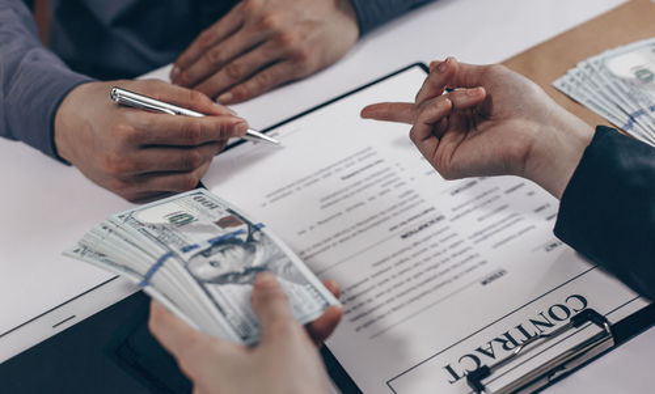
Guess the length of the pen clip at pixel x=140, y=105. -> 1.7 inches
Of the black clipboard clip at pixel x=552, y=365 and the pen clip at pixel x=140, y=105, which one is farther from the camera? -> the pen clip
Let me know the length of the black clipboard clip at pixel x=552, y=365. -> 3.3 inches
